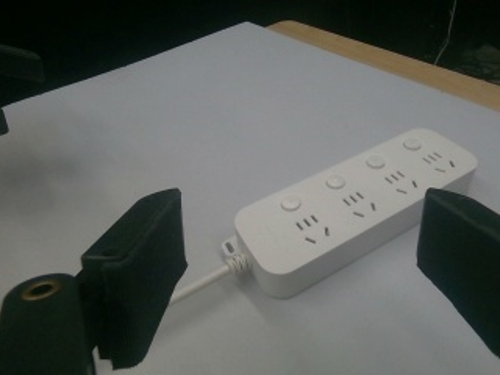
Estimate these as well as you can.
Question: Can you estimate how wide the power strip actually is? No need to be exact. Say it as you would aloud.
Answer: Seven centimetres

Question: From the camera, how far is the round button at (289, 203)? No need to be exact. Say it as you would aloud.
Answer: Twenty-six centimetres

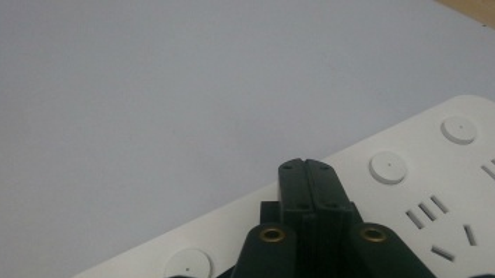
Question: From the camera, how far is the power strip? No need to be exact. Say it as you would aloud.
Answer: Twelve centimetres

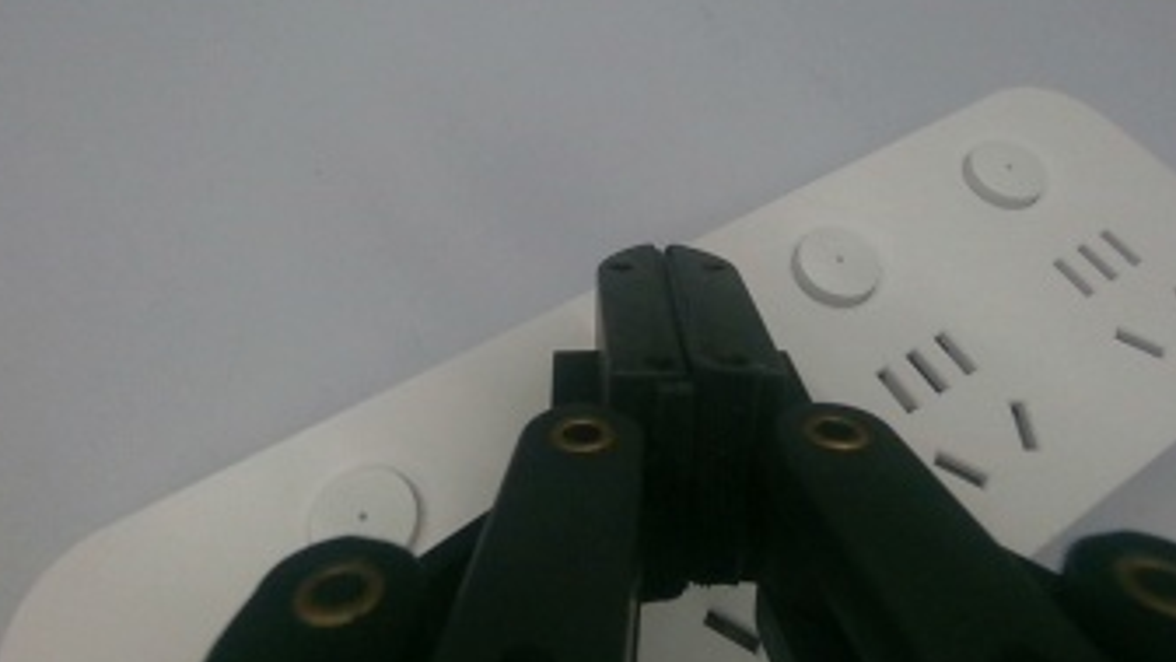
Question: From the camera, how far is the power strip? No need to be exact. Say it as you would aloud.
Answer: Thirteen centimetres

